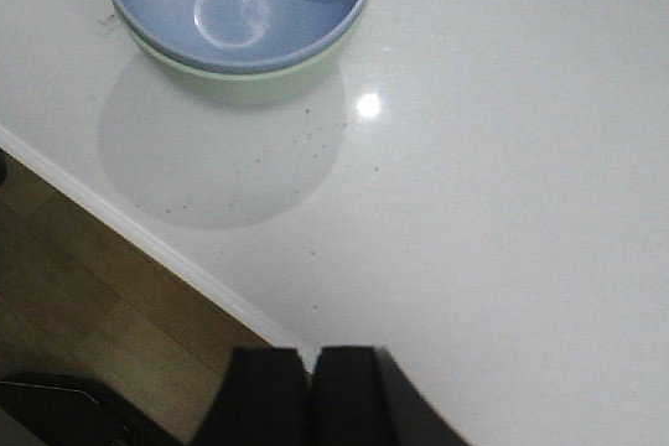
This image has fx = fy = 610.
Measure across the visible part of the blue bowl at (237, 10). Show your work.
True size ≈ 11.5 cm
Edge pixels: (117, 10), (359, 10)
Size in the image = 359 − 117 = 242 px
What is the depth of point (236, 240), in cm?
32.7
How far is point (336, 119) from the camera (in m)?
0.356
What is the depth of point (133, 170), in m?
0.341
